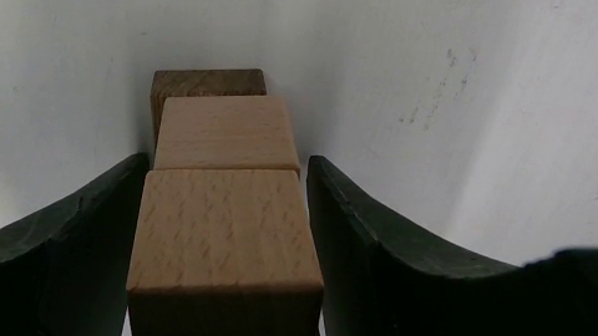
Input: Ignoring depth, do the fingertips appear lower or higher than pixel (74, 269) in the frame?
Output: higher
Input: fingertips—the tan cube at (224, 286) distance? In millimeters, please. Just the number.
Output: 78
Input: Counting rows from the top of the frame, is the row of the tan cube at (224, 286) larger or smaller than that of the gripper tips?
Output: larger
